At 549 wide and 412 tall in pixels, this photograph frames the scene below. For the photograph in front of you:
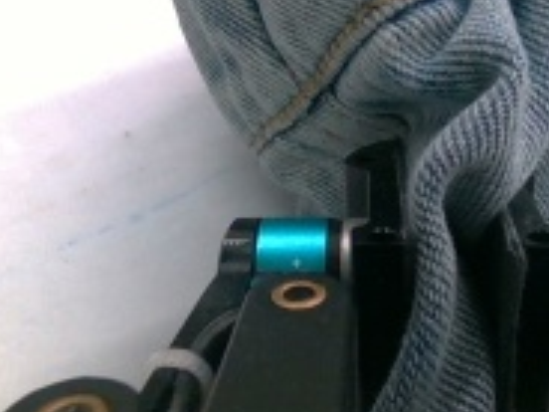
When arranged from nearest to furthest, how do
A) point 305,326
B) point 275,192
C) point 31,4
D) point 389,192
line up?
point 305,326 → point 389,192 → point 275,192 → point 31,4

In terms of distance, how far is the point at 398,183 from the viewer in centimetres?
9.5

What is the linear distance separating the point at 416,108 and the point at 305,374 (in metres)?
0.046

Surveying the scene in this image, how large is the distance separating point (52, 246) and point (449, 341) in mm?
88

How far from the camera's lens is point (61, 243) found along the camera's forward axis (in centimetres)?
13.9

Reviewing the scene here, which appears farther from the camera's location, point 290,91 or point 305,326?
point 290,91

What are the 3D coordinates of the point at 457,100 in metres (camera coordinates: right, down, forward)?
(0.026, -0.015, 0.088)

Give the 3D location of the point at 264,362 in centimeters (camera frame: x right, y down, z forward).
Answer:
(-0.1, 1.5, 6.5)

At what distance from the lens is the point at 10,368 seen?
12.2cm

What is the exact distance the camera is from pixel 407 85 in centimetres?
8.7

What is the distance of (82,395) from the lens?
0.064 m

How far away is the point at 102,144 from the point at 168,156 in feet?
0.049

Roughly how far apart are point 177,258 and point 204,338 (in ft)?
0.209

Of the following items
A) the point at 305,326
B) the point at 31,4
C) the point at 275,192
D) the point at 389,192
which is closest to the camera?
the point at 305,326

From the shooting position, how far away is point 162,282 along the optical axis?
13.6 centimetres

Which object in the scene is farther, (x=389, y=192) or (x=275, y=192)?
(x=275, y=192)

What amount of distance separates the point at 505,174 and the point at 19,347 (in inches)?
3.59

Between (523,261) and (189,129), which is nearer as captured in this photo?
(523,261)

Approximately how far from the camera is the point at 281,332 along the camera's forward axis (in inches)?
2.71

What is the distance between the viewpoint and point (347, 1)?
0.287 ft

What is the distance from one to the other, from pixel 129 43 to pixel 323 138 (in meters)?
0.094

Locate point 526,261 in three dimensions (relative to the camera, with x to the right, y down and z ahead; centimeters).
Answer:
(3.2, 0.7, 7.8)

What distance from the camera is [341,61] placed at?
0.091 metres
